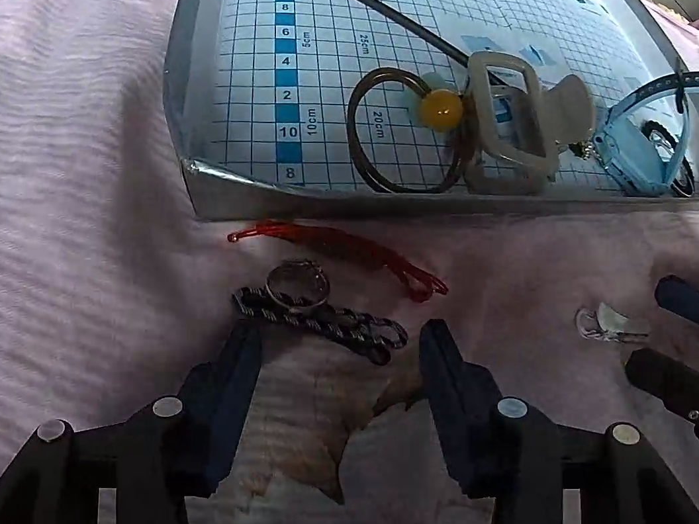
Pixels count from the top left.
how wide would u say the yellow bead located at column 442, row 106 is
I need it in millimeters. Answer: 18 millimeters
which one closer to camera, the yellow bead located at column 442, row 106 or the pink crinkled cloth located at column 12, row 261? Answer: That would be the pink crinkled cloth.
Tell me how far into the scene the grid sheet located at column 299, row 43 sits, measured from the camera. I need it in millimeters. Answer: Estimated at 176 millimeters.
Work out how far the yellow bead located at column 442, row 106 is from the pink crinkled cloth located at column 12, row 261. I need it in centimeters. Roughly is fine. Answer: Roughly 16 centimeters in a straight line.
